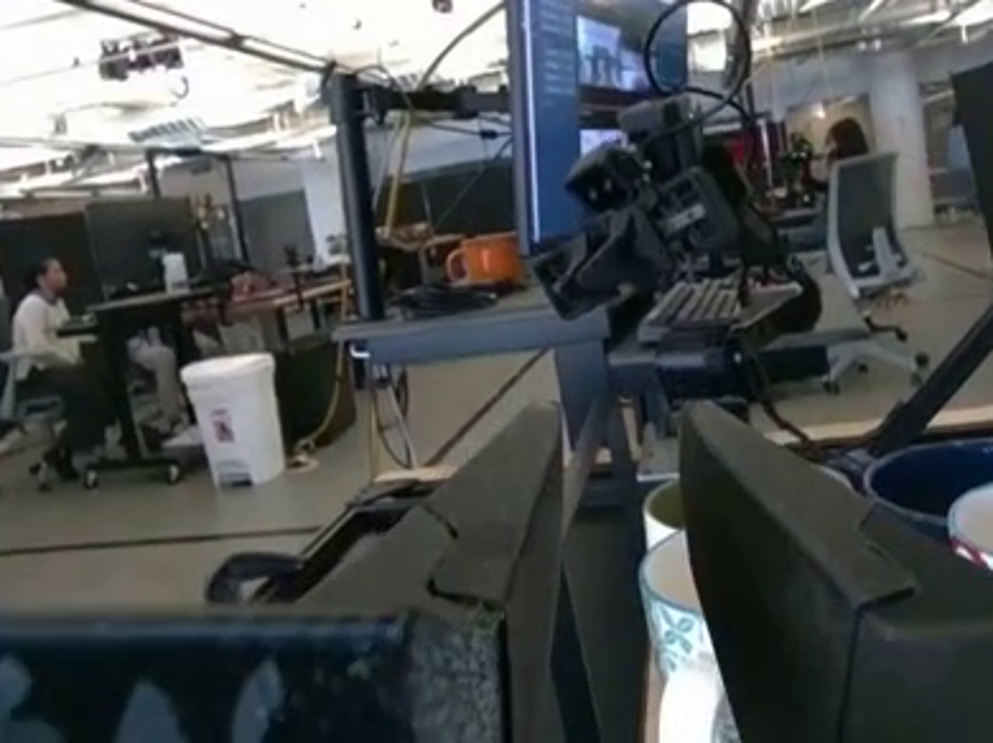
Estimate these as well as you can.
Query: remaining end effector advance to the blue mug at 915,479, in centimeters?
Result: 25.9 cm
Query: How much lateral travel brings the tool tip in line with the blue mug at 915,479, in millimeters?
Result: right 174 mm
